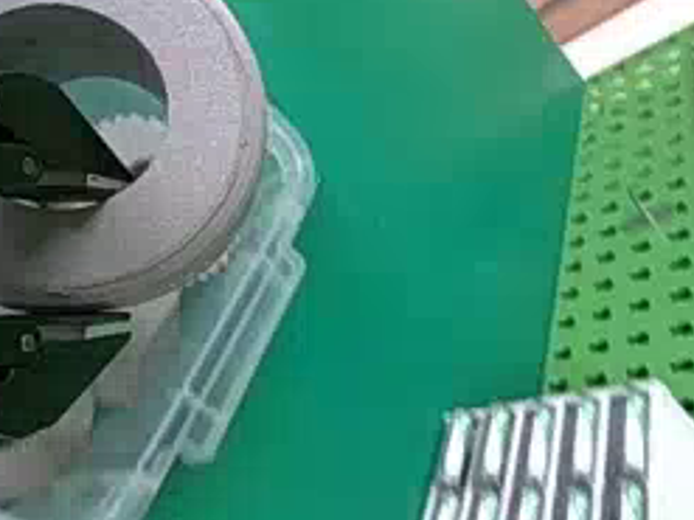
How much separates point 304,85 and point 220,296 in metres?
0.36

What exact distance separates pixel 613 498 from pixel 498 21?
812 millimetres

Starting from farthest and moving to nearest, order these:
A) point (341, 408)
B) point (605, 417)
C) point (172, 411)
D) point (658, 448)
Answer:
1. point (341, 408)
2. point (605, 417)
3. point (658, 448)
4. point (172, 411)

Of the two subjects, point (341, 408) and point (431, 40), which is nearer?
point (341, 408)

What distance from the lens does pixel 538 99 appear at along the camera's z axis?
3.336 feet

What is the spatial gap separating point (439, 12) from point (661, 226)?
1.428 feet

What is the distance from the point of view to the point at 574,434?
495 mm

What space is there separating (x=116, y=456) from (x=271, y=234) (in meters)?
0.14

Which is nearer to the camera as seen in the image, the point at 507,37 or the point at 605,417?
the point at 605,417

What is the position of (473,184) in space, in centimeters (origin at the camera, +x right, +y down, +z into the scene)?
(16.8, -10.0, 79.7)

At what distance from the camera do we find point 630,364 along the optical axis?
68.4cm

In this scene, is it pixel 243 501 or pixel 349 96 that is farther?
pixel 349 96

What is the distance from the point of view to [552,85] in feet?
3.52

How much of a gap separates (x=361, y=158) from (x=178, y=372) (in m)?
0.40

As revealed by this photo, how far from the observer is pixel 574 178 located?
39.36 inches

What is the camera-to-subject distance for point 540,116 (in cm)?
100.1

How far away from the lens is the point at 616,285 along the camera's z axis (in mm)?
779

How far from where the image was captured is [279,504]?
1.553 feet

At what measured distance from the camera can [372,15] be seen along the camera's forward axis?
762mm

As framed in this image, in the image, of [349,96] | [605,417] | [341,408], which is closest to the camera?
[605,417]

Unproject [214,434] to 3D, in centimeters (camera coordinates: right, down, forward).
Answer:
(-6.6, 8.8, 30.9)

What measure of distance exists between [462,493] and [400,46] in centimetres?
54.6

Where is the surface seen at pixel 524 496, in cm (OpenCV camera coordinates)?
(14.4, 19.2, 48.7)
